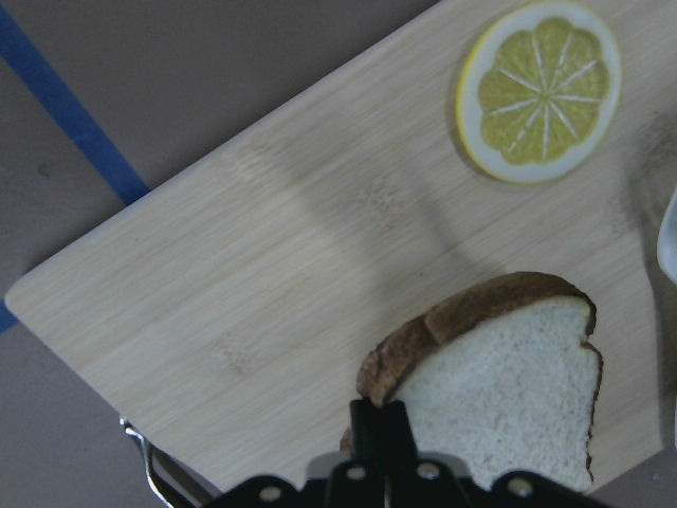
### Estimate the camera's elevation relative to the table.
Approximately 171 mm

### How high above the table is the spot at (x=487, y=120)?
Approximately 16 mm

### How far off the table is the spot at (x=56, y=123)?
Approximately 0 mm

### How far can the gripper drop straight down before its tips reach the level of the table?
Approximately 49 mm

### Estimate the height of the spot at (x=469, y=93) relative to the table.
Approximately 15 mm

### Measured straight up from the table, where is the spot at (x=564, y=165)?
Approximately 16 mm

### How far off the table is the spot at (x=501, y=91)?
Approximately 15 mm

